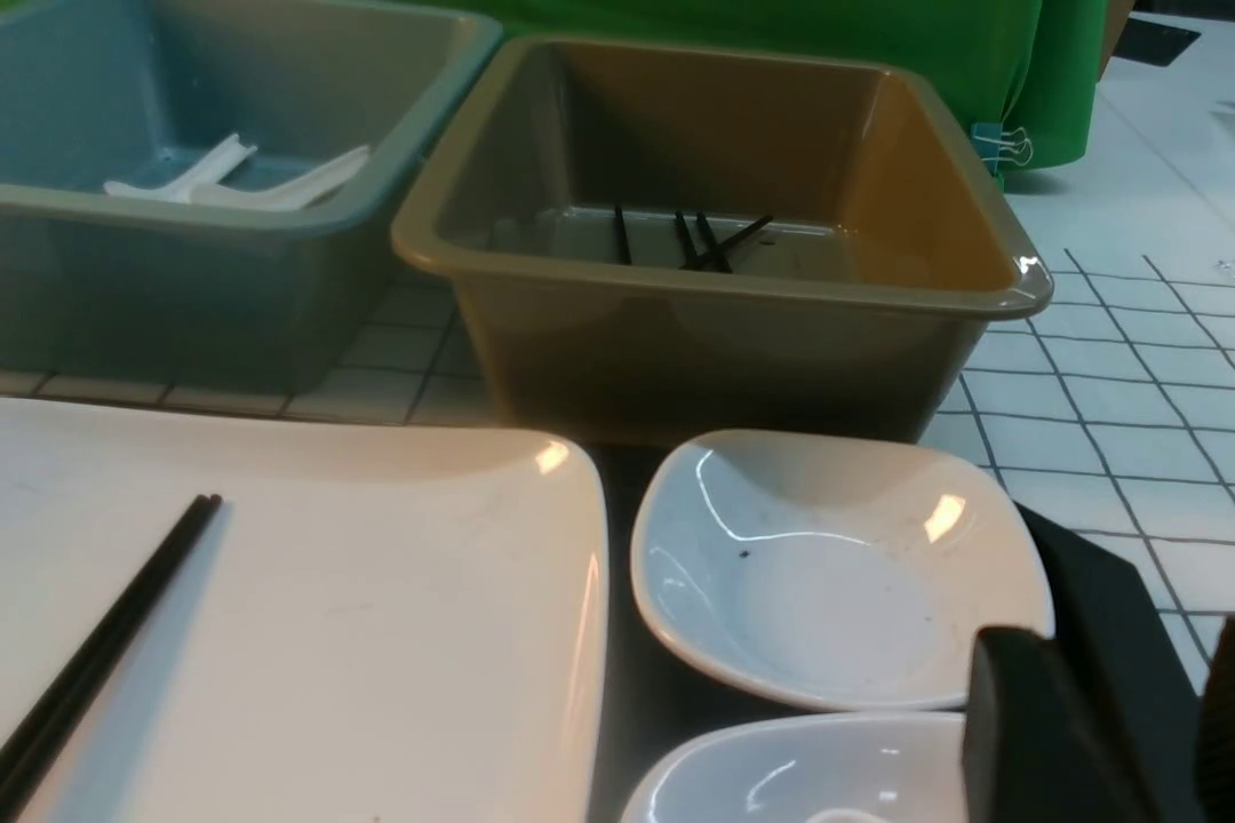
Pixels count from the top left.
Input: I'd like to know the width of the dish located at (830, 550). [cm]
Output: approximately 13.3 cm
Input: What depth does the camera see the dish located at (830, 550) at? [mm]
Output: approximately 374 mm
